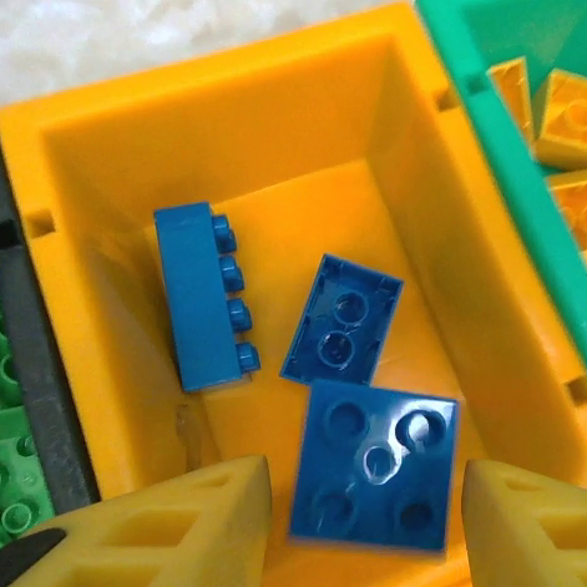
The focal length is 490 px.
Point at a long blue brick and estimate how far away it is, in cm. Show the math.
Location: (203, 293)
Opposite edges: (190, 205), (222, 384)
Span in the image = sqrt((222 - 190)**2 + (384 - 205)**2) = 182 px
Physical span ~ 6.3 cm
Depth = focal length * physical span / span in the image = 490 * 6.3 / 182 = 17.0 cm
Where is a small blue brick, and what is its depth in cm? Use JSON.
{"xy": [343, 318], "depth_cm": 17.4}
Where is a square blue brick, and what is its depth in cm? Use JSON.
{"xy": [374, 467], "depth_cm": 9.7}
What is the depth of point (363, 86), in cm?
15.8
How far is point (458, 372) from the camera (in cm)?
19.8
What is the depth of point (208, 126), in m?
0.15
